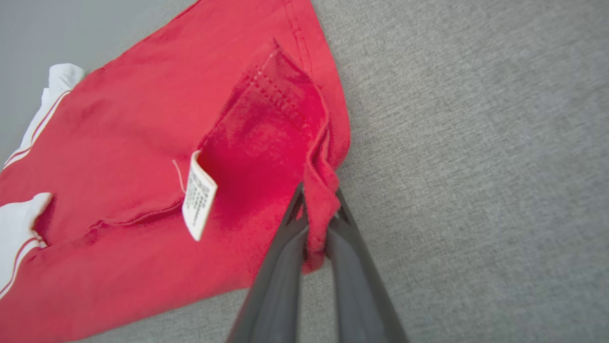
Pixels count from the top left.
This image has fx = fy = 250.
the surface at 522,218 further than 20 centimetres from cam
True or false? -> False.
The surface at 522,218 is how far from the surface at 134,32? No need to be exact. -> Best guess: 37 centimetres.
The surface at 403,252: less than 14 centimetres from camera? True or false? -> True.
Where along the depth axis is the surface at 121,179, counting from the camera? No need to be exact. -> The depth is 18 centimetres.
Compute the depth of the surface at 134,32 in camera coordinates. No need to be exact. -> Its depth is about 27 centimetres.
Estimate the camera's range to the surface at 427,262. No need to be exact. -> Roughly 10 centimetres from the viewpoint.
